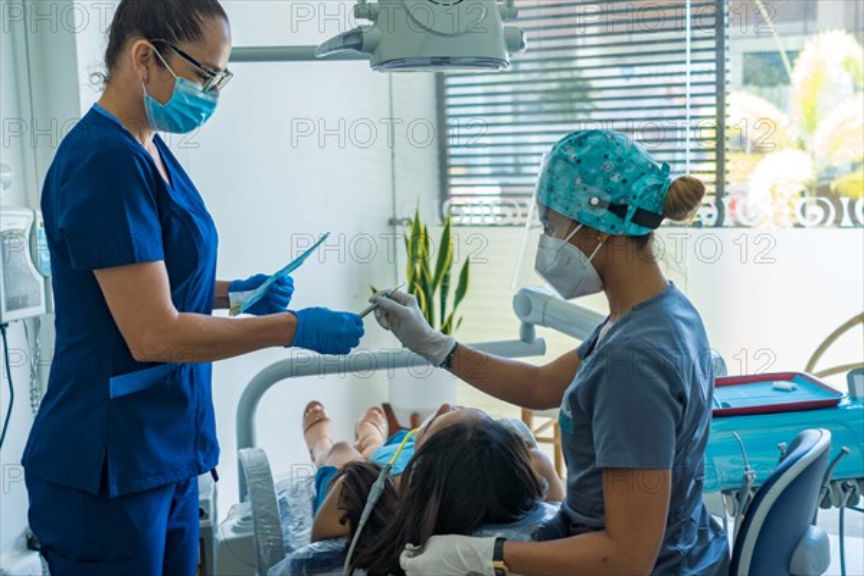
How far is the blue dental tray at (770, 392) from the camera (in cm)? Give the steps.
Edge pixels: (713, 402), (841, 392)
Physical span: about 24.7 cm
Span in the image = sqrt((841 - 713)^2 + (402 - 392)^2) = 128 px
Focal length: about 920 px
Distance = focal length * physical span / span in the image = 920 * 24.7 / 128 = 177.5 cm
